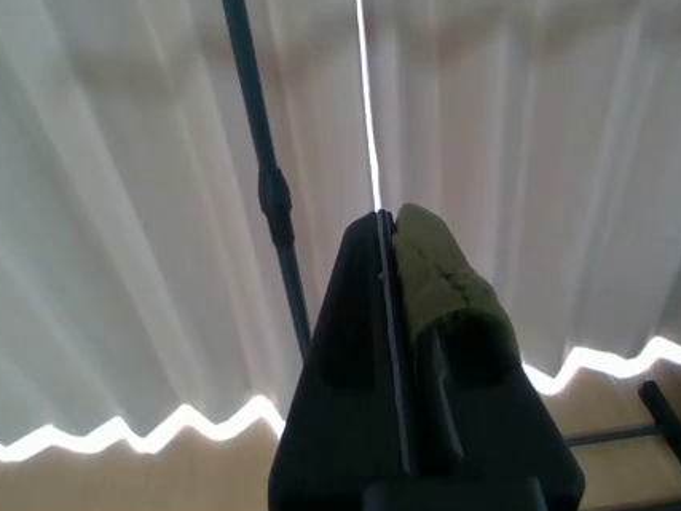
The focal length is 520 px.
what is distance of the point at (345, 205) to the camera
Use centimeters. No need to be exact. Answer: 86 centimeters
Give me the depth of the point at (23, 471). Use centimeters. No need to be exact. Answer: 123 centimeters
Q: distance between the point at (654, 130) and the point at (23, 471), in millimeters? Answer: 1518 millimeters
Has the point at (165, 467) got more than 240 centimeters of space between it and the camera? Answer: No
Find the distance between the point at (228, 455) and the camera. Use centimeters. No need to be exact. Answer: 120 centimeters
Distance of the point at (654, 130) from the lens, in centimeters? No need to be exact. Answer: 85 centimeters
